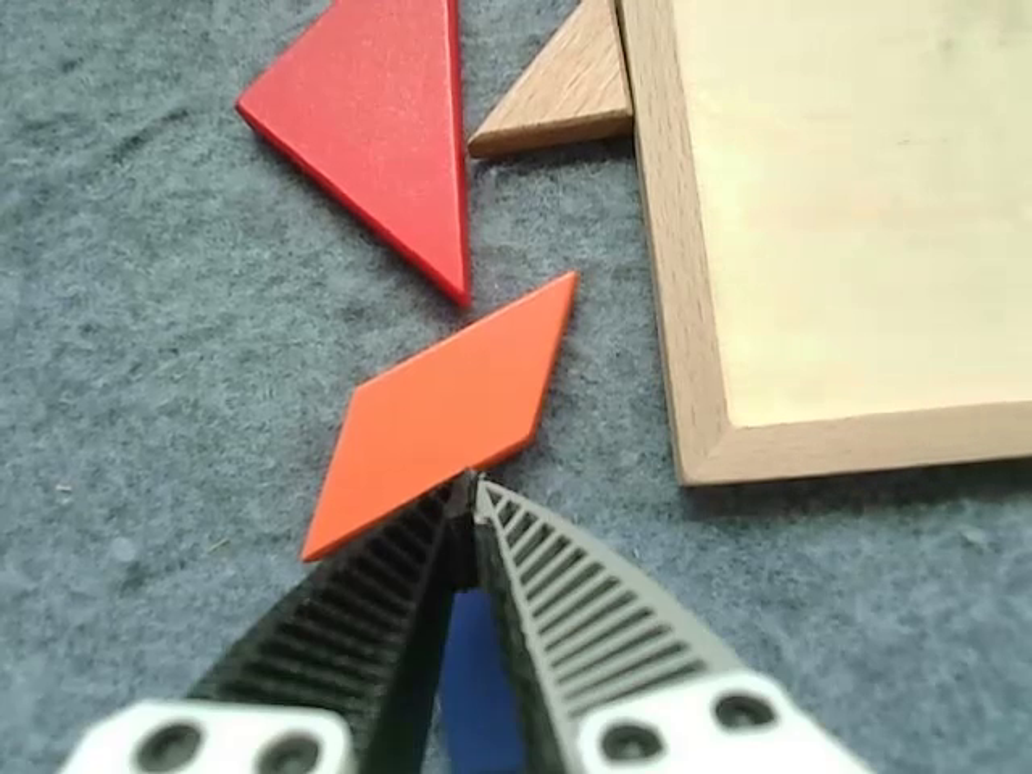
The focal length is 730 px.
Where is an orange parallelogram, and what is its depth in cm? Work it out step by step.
Position in the image: (444, 411)
Edges: (408, 359), (468, 470)
Apparent span = √((468 - 408)² + (470 - 359)²) = 126 px
True span ≈ 2.5 cm
Distance = focal length × true span / apparent span = 730 × 2.5 / 126 = 14.5 cm
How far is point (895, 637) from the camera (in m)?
0.13
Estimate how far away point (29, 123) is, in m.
0.17
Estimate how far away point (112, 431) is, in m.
0.15
